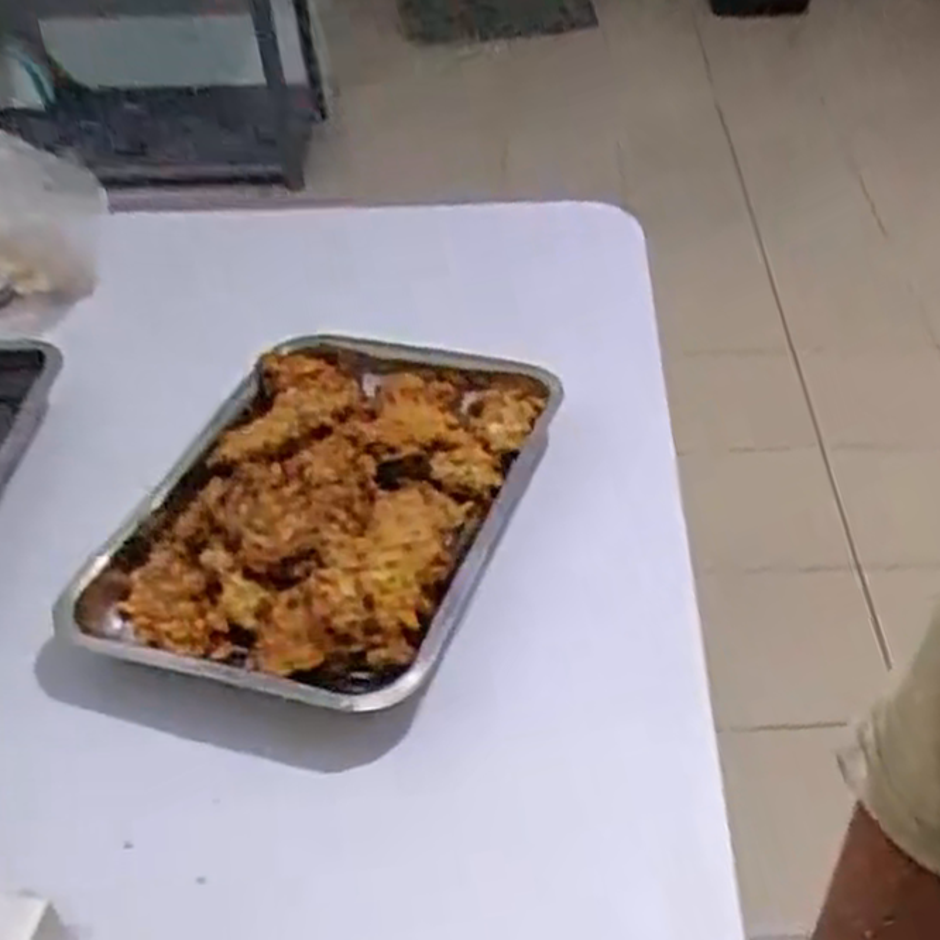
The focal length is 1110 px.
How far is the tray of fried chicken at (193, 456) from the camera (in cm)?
83.0
